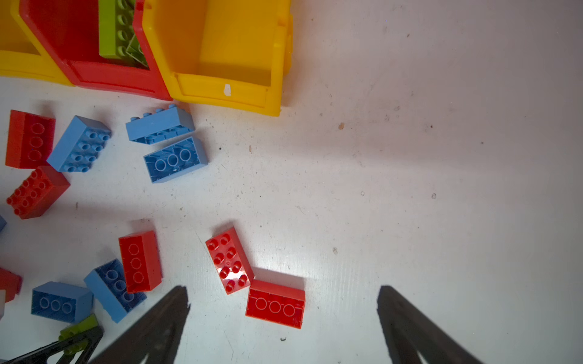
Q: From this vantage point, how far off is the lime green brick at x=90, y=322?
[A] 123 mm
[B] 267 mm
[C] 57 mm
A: B
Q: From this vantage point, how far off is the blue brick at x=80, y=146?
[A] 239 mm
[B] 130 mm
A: A
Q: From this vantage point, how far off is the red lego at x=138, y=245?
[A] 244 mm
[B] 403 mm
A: A
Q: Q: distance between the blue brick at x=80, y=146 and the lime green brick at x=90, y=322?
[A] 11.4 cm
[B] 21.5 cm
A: B
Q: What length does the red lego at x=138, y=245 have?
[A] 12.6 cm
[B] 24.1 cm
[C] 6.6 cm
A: C
